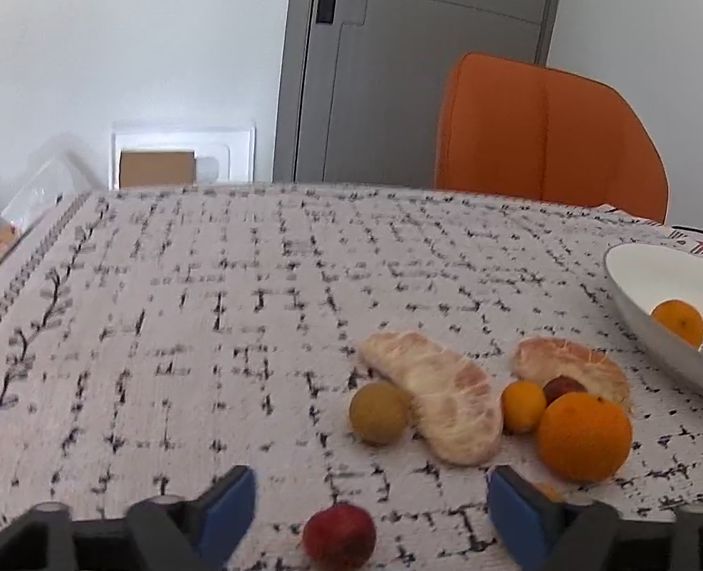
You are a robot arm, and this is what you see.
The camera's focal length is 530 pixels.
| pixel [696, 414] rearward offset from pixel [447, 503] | 63 millimeters. |
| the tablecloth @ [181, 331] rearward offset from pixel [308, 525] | 110 millimeters. |
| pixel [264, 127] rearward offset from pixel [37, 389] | 1431 millimeters. |
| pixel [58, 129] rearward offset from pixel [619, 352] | 1186 millimeters. |
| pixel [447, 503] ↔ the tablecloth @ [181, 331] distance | 163 millimeters. |
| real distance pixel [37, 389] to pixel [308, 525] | 148 millimeters. |
